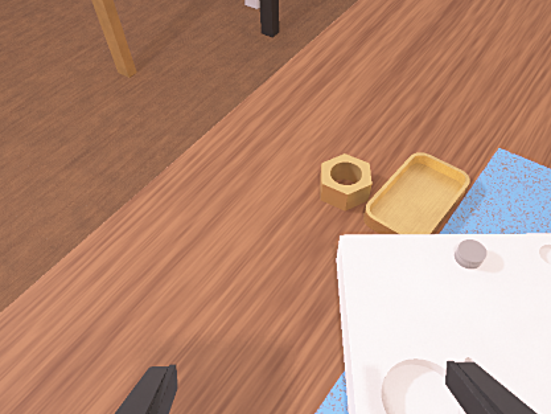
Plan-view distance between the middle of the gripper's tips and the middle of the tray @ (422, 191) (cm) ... 17
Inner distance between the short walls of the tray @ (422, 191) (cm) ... 7
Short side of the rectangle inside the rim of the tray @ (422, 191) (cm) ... 4
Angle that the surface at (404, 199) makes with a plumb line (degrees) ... 90
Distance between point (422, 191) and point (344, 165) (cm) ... 6
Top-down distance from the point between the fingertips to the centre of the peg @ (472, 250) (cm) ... 13
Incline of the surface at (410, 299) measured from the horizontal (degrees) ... 0
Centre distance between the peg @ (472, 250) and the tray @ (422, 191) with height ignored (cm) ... 6
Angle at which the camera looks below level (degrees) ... 51
